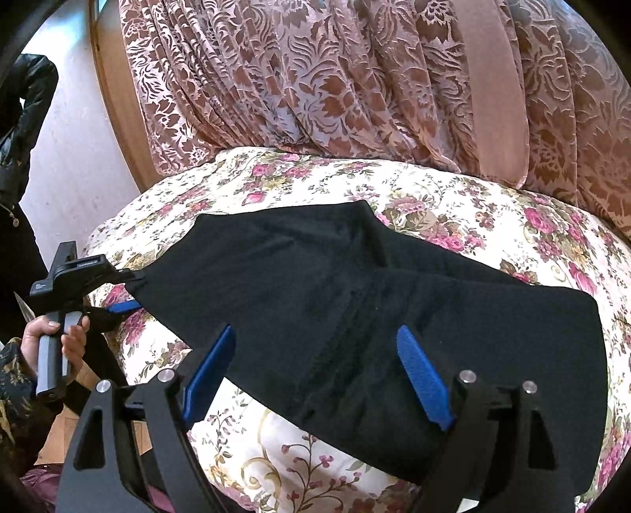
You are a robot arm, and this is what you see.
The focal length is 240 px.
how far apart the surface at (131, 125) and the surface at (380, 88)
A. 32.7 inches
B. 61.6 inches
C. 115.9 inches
B.
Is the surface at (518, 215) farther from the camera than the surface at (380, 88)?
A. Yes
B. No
B.
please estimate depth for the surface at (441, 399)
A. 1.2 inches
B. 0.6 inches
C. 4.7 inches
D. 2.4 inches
D.
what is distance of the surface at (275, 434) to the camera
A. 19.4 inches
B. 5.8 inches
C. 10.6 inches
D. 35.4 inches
B.
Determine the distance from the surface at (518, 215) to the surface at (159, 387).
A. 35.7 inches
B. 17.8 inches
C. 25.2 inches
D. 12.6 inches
B.
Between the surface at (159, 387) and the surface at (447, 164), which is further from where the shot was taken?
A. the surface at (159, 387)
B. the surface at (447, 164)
B.
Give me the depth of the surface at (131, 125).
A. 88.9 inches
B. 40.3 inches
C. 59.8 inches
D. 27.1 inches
B.
